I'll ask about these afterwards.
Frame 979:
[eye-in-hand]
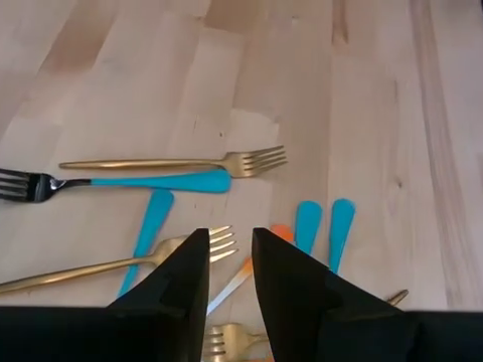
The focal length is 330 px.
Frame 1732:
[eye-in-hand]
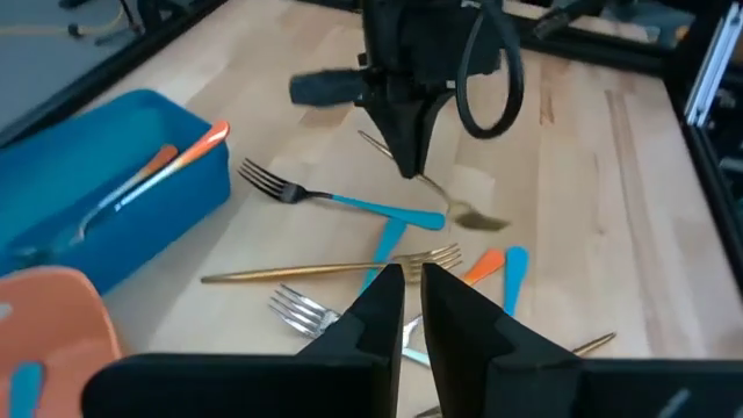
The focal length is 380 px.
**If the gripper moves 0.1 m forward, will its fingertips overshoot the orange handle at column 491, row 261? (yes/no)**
No.

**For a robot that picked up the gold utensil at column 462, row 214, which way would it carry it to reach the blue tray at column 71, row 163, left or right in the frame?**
Left.

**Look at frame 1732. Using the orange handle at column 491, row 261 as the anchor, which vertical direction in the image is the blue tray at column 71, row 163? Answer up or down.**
Up.

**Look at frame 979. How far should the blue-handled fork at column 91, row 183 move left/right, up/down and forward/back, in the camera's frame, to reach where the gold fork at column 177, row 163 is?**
0.068 m to the right, then 0.017 m up, then 0.013 m forward.

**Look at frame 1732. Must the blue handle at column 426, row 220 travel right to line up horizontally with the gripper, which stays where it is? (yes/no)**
No.

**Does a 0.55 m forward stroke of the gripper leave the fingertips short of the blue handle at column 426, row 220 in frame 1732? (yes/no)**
No.

